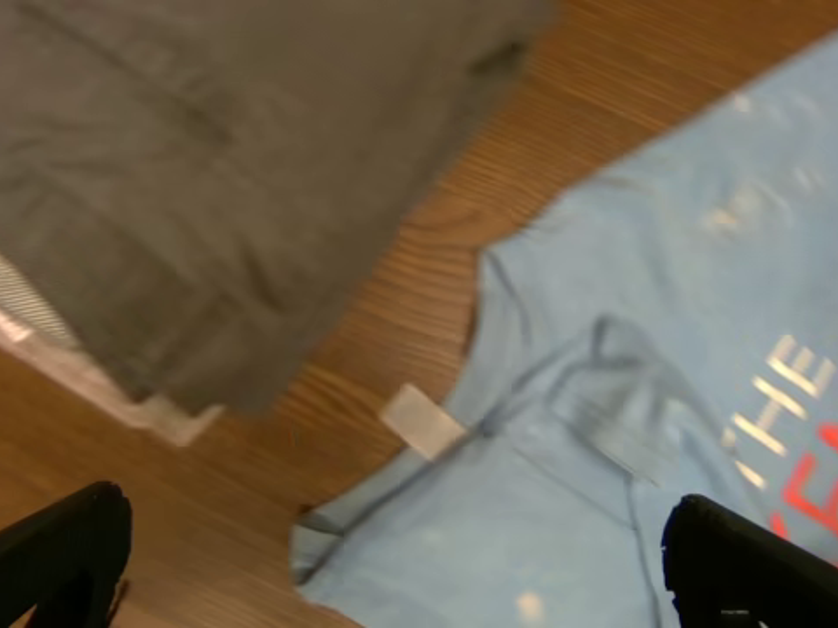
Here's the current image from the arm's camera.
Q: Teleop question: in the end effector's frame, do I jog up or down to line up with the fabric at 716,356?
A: Down.
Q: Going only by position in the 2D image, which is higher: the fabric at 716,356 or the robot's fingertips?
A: The fabric at 716,356.
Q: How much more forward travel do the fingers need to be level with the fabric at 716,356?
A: 21.2 centimeters.
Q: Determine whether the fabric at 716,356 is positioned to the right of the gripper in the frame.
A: Yep.
